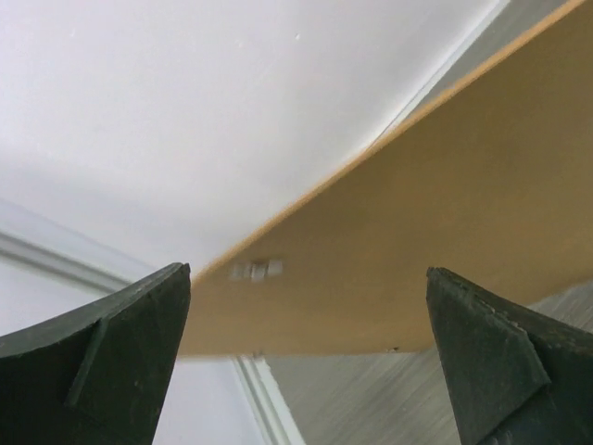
Prompt: How far does the TCP still need to travel forward to reach the level of the brown board at column 486, row 195?
Response: The brown board at column 486, row 195 is 44 mm ahead.

Prompt: Should the jaws be shifted right to match up with the brown board at column 486, row 195? Write 1 for yes and 0 for no.
Response: 1

